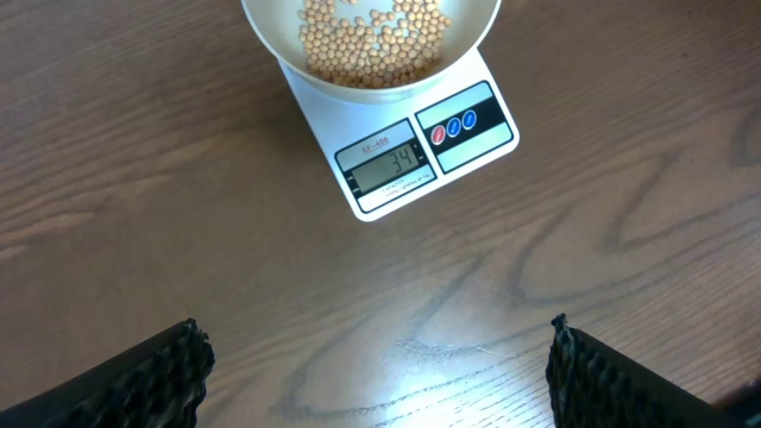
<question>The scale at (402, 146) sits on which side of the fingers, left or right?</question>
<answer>right</answer>
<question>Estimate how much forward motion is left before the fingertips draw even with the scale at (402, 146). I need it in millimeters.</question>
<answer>roughly 235 millimeters</answer>
